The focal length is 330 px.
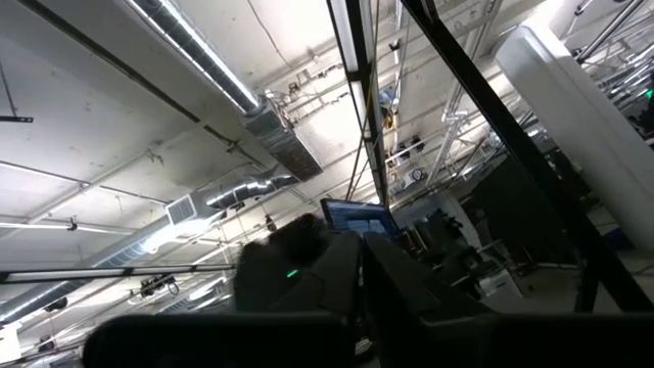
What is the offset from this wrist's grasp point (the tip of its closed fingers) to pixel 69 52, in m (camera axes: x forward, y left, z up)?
(1.797, 1.523, 0.802)

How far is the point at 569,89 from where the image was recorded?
119.99 inches

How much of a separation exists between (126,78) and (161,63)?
25.4 centimetres

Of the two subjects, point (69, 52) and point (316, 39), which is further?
point (316, 39)

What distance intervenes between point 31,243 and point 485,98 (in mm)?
4172

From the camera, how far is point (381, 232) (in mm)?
1331

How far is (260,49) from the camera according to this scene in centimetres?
246.5

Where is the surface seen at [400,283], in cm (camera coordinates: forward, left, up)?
(6.9, -1.5, -2.0)

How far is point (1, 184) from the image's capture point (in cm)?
247.9

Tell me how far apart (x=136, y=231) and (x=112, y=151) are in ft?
4.245

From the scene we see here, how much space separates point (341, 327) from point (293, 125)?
10.878ft

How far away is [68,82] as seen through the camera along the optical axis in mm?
2052

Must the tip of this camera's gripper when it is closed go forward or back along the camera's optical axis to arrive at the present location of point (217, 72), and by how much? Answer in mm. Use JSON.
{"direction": "forward", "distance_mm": 1985}

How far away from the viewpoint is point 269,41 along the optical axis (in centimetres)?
243.7

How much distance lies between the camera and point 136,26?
195.1 cm

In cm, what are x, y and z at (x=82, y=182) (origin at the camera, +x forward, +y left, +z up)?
(286.3, 216.3, 4.1)

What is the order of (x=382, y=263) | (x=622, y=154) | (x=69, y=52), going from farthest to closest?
(x=622, y=154) > (x=69, y=52) > (x=382, y=263)

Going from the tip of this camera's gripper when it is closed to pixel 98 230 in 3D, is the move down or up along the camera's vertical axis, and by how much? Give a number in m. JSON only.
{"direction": "down", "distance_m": 0.446}

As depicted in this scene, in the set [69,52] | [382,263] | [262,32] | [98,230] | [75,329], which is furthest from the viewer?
[75,329]

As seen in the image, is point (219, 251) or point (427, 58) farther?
point (219, 251)

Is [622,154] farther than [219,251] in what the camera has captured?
No

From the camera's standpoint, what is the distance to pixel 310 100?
314.8cm

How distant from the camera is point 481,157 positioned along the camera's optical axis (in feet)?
16.503

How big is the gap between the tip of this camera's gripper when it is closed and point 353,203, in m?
1.080

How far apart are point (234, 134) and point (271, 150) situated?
0.418 meters

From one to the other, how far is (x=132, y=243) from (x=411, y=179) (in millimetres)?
3842

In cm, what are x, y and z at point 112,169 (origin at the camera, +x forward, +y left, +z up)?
(289.2, 191.1, 15.8)
